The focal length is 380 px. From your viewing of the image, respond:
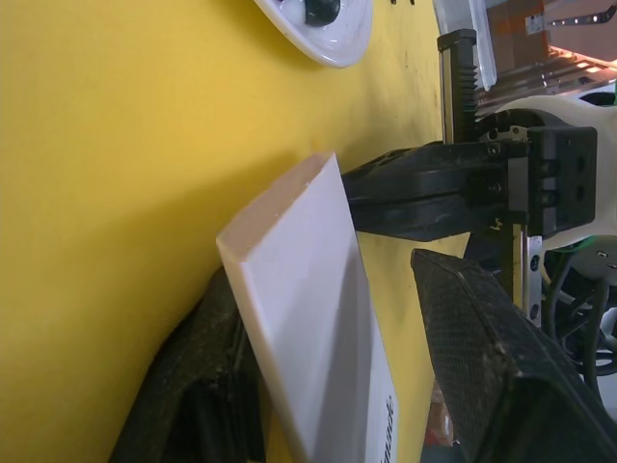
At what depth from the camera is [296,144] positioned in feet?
0.371

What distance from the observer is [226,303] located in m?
0.066

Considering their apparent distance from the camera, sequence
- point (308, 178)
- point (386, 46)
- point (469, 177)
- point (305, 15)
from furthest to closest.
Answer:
point (386, 46)
point (469, 177)
point (305, 15)
point (308, 178)

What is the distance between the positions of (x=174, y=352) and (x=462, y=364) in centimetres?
5.0

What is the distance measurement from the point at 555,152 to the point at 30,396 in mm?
152

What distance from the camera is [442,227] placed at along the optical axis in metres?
0.128

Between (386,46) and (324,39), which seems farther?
(386,46)

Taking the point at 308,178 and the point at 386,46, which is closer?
the point at 308,178

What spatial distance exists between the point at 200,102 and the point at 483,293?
69mm

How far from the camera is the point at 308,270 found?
0.223ft

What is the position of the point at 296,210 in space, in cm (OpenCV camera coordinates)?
(-0.3, -0.3, 6.7)

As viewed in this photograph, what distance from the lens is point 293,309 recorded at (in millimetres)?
62

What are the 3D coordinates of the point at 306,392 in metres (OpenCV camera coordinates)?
(-0.001, 0.028, 0.064)

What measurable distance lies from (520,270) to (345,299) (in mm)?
86

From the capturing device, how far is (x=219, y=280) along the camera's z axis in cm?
7.0

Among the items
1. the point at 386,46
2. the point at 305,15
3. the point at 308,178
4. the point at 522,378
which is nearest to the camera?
the point at 522,378

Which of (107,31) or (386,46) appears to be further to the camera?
(386,46)

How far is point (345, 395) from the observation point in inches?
3.14

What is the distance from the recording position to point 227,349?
0.194 ft

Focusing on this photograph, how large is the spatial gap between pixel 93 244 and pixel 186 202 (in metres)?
0.020

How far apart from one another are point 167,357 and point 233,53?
0.230 feet

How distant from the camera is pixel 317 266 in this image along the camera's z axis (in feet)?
0.236

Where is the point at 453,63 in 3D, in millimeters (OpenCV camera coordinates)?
(56, -65, 150)
